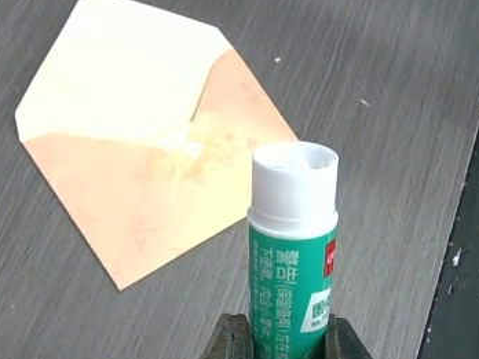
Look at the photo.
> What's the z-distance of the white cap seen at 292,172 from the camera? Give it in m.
Estimated at 0.102 m.
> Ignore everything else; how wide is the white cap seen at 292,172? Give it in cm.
I'd put it at 1.7 cm.
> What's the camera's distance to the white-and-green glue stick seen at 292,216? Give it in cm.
Close to 10.6 cm.
